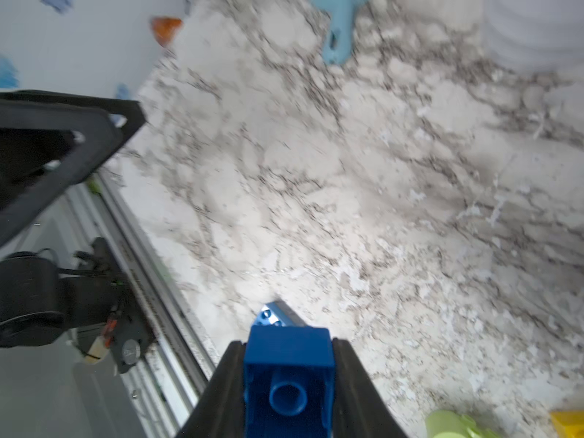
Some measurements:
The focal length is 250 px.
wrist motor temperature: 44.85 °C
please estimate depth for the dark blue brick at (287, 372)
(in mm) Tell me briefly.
I'd say 85 mm.

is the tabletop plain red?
no, it's white with grey marbling

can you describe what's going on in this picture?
a black gripper is over a marble-patterned tabletop with a blue block at its fingertips. a few colourful objects sit around the edges, with a whitish container near the top right. on the left there's a black frame and some dark machinery beyond the table edge.

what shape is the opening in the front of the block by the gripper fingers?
round

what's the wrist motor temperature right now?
the wrist motor is at 44.85 °c.

